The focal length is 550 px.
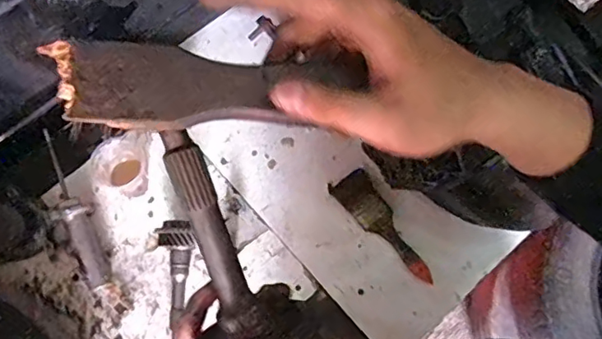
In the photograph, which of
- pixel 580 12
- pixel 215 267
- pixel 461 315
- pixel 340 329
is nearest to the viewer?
pixel 215 267

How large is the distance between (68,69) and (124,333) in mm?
543

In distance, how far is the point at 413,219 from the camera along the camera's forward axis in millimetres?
759

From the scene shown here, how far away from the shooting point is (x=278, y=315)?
0.335 metres

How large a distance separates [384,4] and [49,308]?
2.143 feet

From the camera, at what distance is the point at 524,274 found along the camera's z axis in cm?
94.2

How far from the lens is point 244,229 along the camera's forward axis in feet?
2.512

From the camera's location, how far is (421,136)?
285 mm

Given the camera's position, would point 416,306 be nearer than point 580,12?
No

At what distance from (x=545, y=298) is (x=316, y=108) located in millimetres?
777

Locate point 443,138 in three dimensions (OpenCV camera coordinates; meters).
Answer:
(0.074, -0.016, 0.288)

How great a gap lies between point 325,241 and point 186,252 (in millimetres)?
187

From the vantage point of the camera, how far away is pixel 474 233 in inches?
29.25

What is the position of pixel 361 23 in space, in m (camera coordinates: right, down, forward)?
(0.030, -0.072, 0.273)

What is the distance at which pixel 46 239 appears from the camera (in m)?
0.754

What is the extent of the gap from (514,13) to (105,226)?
0.588 meters

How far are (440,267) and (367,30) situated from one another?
0.528 meters

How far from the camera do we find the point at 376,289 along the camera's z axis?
0.733m

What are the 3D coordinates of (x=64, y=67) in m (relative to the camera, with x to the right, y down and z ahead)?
(-0.116, -0.050, 0.272)

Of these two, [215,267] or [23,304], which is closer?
[215,267]

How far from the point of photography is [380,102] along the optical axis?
10.90 inches

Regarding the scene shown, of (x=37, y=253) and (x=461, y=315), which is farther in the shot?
(x=461, y=315)

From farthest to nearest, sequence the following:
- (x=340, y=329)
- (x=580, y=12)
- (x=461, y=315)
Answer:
(x=461, y=315) > (x=340, y=329) > (x=580, y=12)
